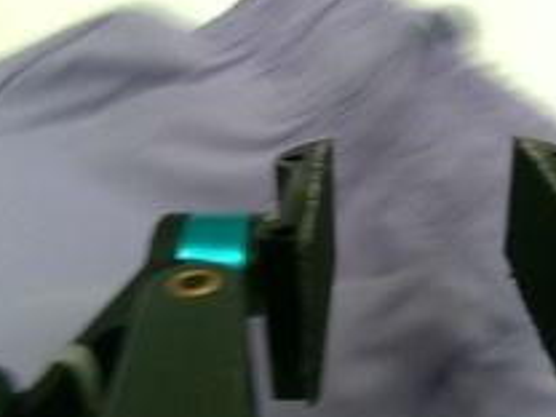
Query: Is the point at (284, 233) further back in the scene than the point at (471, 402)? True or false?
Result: False.
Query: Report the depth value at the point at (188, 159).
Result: Approximately 6.2 in.
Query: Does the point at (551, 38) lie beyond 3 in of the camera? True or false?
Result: True.
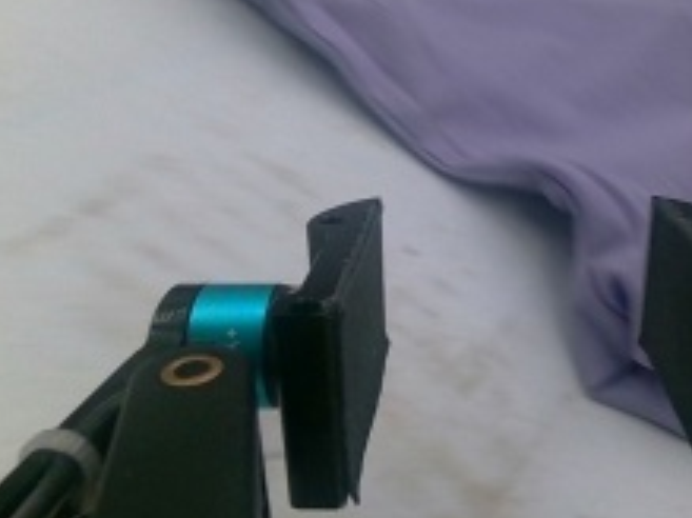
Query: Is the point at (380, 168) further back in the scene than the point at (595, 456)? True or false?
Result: True.
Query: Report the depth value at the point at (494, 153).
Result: Approximately 8.4 in.
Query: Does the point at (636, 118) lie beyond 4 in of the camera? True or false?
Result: True.
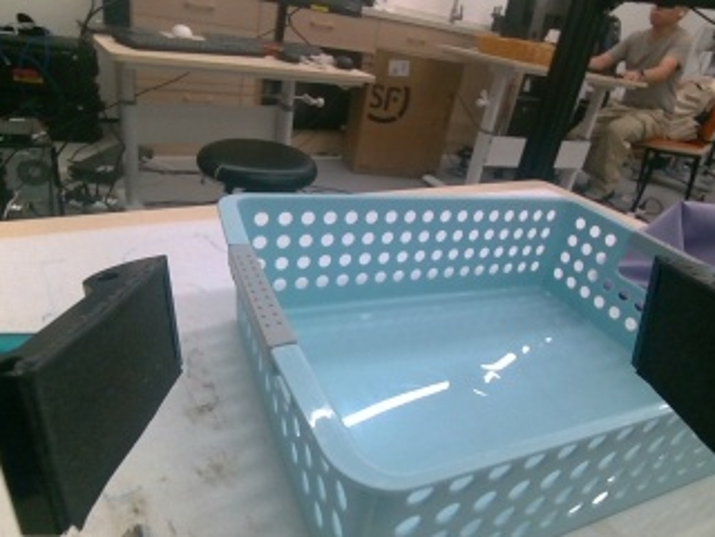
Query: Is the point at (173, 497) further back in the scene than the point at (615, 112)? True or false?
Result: False.
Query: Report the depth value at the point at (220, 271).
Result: Approximately 14.6 in.
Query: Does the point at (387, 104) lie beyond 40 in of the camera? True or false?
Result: True.
